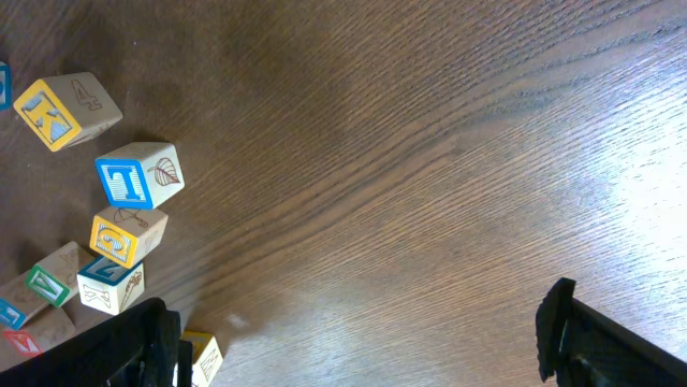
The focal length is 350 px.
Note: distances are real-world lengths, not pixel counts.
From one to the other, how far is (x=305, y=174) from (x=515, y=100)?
0.379 feet

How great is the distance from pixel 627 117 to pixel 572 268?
8.5 centimetres

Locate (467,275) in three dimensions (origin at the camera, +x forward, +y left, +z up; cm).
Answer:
(21.1, -7.7, -5.0)

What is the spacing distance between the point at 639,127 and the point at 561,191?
0.04 meters

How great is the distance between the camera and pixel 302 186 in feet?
0.68

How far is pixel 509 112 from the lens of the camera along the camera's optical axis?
0.547 ft

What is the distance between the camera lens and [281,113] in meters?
0.19

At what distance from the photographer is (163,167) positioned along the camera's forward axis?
0.20m

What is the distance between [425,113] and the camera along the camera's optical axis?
0.574 ft

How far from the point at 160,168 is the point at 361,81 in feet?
0.41

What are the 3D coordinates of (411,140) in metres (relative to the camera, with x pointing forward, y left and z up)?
(0.182, -0.037, 0.027)

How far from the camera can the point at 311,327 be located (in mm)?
258

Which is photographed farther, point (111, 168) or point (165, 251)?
point (165, 251)

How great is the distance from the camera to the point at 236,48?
18.0 cm

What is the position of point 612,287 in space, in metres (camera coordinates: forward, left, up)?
(0.195, -0.154, -0.054)

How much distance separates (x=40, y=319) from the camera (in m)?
0.30

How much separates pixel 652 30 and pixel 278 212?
0.656 feet

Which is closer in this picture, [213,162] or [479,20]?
[479,20]

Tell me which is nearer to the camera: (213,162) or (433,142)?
(433,142)

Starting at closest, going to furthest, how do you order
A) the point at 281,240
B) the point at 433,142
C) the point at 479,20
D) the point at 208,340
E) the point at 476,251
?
the point at 479,20
the point at 433,142
the point at 476,251
the point at 281,240
the point at 208,340

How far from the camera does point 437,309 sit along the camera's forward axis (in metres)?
0.23

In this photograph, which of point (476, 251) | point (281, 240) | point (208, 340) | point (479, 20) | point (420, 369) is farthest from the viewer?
point (208, 340)

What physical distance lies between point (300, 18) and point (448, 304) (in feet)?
0.62
